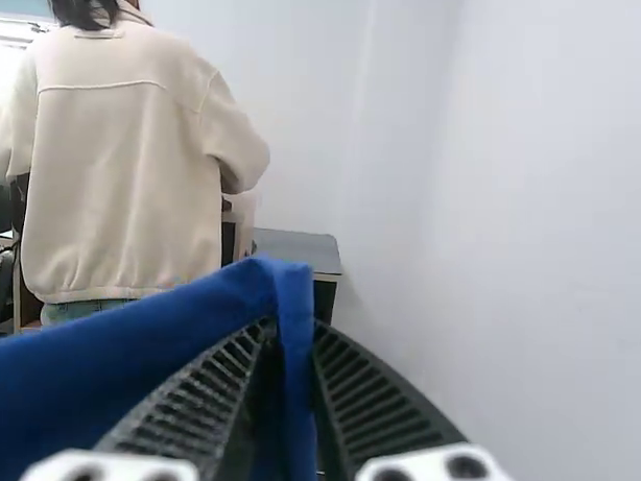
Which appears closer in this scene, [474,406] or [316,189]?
[474,406]

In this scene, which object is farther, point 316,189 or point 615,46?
point 316,189

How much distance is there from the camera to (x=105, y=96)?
31.98 inches

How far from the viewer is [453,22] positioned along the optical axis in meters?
1.288

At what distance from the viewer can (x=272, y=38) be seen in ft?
4.908

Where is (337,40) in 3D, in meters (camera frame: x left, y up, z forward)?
(-0.054, 0.627, 1.481)

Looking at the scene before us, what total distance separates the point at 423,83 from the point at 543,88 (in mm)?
546

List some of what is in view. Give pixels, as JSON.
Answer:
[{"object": "blue shirt", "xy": [115, 357]}]

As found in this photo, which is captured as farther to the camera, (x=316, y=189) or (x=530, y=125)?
(x=316, y=189)

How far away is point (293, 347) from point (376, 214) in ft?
4.690

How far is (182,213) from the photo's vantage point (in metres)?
0.861

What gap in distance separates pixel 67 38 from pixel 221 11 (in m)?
0.777

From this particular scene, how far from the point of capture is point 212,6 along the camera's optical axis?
1.482 meters

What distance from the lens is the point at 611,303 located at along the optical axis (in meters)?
0.709

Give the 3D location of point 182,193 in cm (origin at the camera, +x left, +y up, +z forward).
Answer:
(25.2, 8.5, 86.1)

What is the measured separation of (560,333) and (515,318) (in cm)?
12.7

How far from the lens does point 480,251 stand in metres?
1.069

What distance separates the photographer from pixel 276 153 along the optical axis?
1.585 meters
